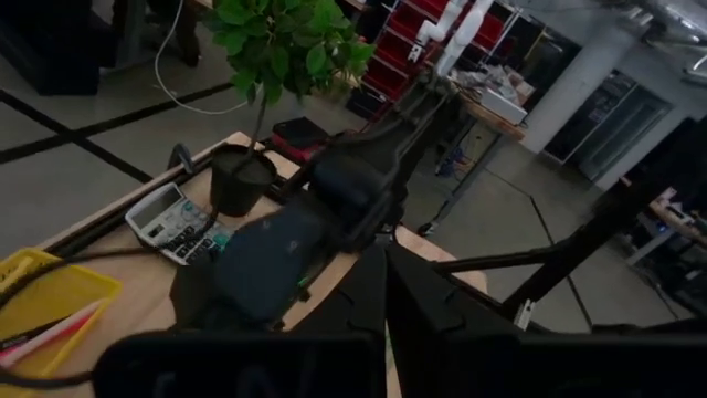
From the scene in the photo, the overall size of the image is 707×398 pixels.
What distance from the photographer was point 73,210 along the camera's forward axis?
151.0 centimetres

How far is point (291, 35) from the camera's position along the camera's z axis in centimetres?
45.1

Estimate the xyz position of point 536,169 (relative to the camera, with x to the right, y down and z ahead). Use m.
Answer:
(2.810, -0.509, 5.542)

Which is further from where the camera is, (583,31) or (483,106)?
(583,31)

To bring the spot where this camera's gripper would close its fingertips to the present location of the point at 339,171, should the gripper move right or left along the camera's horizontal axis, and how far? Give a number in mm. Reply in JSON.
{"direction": "left", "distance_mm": 24}

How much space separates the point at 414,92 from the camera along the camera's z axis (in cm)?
41.0

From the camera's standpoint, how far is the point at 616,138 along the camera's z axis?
5441 millimetres

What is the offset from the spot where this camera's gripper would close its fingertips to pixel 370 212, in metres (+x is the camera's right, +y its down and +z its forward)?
(0.003, -0.010, 0.200)

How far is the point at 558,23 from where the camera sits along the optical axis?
183.10 inches

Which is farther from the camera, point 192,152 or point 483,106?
point 483,106

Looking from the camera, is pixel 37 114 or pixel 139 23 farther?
pixel 139 23

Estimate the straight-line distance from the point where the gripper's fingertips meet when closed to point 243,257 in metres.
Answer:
0.17

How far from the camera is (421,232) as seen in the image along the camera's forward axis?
2721mm

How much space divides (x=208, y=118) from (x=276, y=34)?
2394 millimetres

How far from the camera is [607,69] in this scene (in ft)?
15.86

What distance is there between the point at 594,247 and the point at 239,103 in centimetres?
291.1

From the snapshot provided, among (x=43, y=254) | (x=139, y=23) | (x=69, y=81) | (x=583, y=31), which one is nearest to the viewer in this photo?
(x=43, y=254)

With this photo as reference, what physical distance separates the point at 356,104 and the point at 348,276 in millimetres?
4416

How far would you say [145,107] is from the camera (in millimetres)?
2326

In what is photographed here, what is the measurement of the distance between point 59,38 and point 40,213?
3.354ft

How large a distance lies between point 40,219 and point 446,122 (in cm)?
167.2

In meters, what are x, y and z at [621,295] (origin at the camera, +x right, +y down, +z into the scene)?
(2.673, 0.938, 3.561)

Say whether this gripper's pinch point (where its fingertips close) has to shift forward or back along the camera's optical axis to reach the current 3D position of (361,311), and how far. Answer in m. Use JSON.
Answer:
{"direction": "back", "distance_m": 0.044}

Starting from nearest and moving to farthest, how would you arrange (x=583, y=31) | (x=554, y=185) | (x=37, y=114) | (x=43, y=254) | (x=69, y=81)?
(x=43, y=254), (x=37, y=114), (x=69, y=81), (x=583, y=31), (x=554, y=185)

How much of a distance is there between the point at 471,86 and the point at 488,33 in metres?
1.94

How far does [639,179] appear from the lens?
60.3 cm

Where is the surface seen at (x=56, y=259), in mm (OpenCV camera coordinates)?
(-342, 65, 405)
